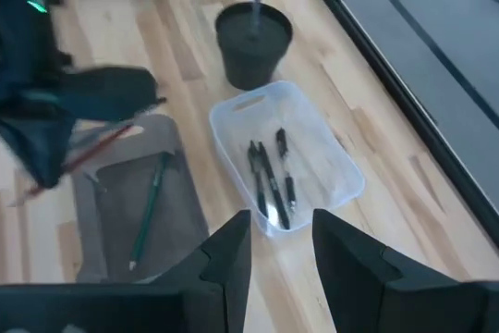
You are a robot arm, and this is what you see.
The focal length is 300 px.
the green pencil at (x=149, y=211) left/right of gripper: left
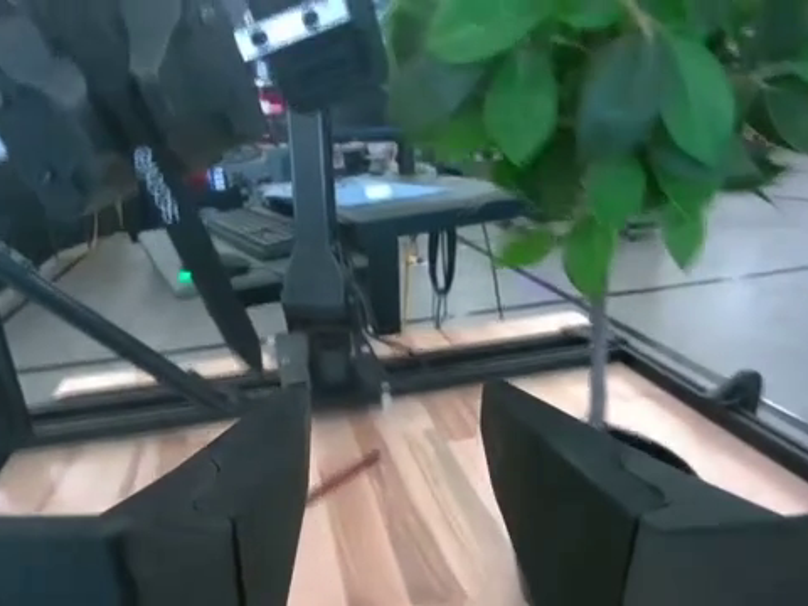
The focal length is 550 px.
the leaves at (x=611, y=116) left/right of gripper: right
